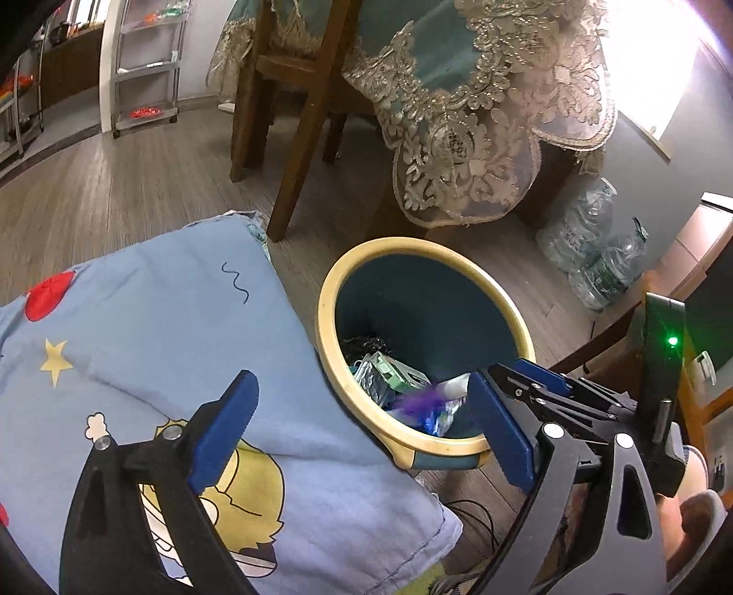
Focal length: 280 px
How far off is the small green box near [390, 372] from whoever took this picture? 360mm.
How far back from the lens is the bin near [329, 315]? 245mm.
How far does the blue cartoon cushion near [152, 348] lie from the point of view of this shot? 199mm.
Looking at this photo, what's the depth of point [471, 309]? 376mm.
